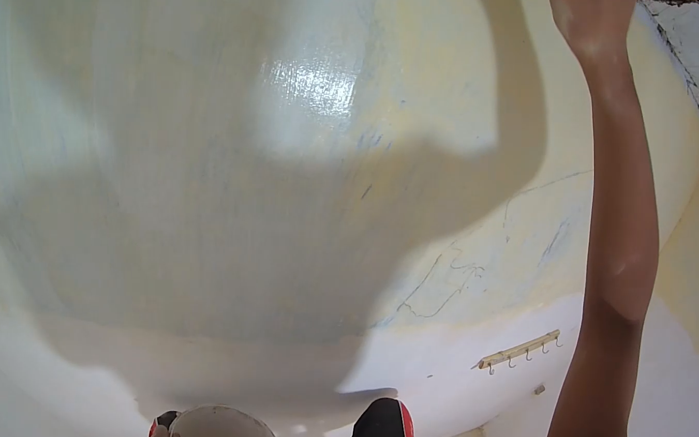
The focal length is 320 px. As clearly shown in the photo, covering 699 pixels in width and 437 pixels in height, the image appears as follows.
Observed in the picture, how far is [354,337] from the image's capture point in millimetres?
553

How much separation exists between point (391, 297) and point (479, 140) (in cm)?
27.6

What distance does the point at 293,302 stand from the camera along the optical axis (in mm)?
454

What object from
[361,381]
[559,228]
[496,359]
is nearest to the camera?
[559,228]

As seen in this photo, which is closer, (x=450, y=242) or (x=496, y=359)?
(x=450, y=242)

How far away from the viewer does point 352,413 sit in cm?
87.0

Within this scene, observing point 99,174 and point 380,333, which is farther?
point 380,333

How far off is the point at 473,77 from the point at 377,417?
77.0cm

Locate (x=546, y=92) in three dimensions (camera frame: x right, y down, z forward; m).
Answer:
(0.260, -0.155, 0.331)

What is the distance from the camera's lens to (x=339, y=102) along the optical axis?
0.932 feet

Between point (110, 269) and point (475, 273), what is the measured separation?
564 mm

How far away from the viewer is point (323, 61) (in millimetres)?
257

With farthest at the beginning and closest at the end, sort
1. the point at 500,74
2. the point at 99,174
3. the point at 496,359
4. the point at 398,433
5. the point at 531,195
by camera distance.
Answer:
the point at 496,359, the point at 398,433, the point at 531,195, the point at 500,74, the point at 99,174

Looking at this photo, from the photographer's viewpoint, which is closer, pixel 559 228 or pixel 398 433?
pixel 559 228

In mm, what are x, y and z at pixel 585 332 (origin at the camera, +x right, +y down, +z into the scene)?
(245, 123, 247)

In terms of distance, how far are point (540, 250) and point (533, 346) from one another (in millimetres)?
600

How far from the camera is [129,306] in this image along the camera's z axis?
0.384 meters

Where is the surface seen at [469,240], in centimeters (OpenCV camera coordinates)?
(18.1, 3.6, 45.5)

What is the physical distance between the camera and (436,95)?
0.304 metres

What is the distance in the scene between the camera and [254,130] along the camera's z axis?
0.283 meters

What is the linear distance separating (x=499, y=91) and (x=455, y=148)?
0.286ft

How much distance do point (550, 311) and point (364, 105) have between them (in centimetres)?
85.9

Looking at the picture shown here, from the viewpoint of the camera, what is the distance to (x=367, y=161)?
33.2 centimetres
